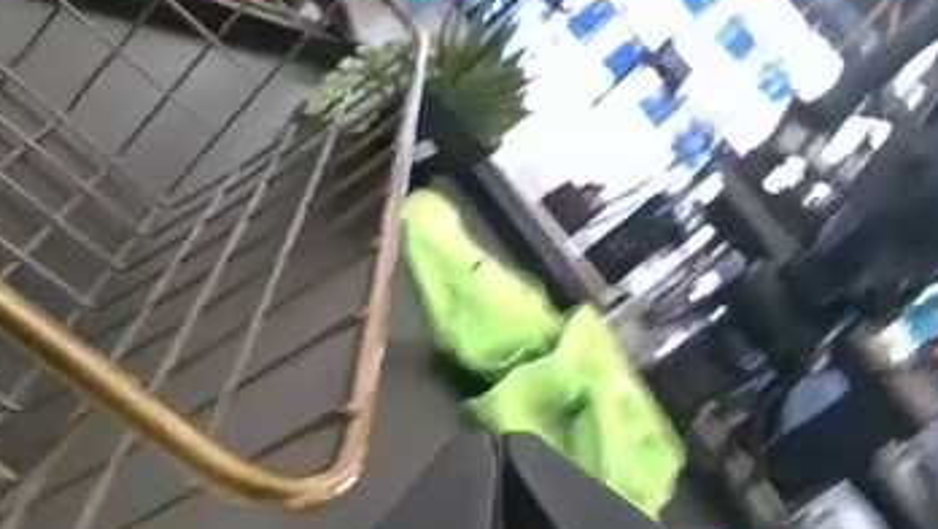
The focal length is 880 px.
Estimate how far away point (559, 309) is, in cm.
71.4
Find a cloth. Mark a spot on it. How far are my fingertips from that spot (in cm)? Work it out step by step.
Where the fingertips would meet: at (500, 477), depth ≈ 11.0 cm
Cloth: at (570, 398), depth ≈ 49.7 cm
Ahead = object depth - fingertip depth = 49.7 - 11.0 = 38.7 cm
Right of the fingertips ≈ 7.5 cm
Down from the fingertips ≈ 2.3 cm
Distance = √(ahead² + right² + down²) = √(38.7² + 7.5² + 2.3²) = 39.5 cm
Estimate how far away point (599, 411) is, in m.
0.488
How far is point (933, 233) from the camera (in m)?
0.479
